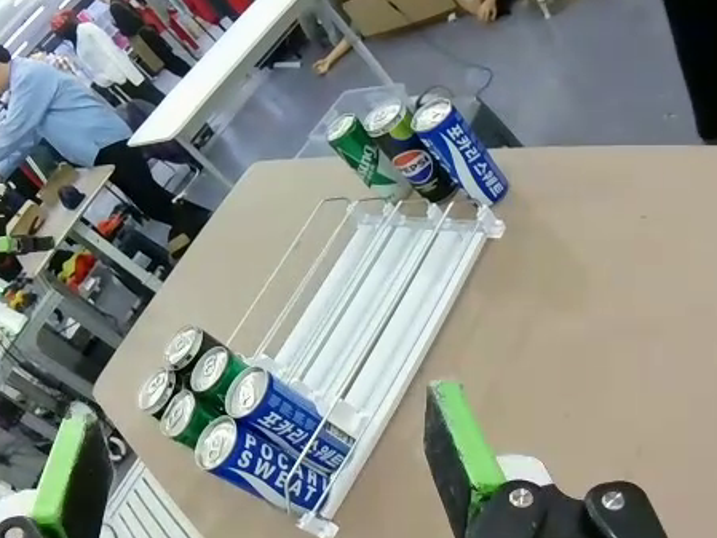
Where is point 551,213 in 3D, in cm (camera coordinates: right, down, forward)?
(20.6, -5.8, 59.7)

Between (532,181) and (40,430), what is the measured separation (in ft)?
8.354

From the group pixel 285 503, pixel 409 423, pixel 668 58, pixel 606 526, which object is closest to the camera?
pixel 606 526

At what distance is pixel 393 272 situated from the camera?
0.693 metres

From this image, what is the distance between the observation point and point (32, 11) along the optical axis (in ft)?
12.086

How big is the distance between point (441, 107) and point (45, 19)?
172.54 inches

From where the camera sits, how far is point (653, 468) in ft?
1.237

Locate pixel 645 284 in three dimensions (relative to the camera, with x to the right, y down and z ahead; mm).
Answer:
(254, 15, 473)

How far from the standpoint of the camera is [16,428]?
99.11 inches

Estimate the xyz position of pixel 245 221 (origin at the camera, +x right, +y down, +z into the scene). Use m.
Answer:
(-0.209, -0.088, 1.060)

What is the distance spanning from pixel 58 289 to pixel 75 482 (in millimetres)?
2615

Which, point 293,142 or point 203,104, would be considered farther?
point 293,142

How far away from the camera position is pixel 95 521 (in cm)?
11.1

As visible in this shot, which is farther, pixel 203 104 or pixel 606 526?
pixel 203 104

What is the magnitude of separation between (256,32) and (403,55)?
144.6cm

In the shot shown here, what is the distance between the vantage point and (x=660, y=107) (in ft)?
5.861

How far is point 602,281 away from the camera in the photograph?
50.6cm

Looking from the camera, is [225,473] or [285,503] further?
[285,503]

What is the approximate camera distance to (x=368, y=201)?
834mm

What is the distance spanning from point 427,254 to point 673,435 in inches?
14.17

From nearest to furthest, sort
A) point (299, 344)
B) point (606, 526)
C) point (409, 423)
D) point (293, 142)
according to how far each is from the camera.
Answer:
point (606, 526), point (409, 423), point (299, 344), point (293, 142)

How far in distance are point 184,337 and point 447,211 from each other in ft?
1.112

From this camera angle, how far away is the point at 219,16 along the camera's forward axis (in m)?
3.946
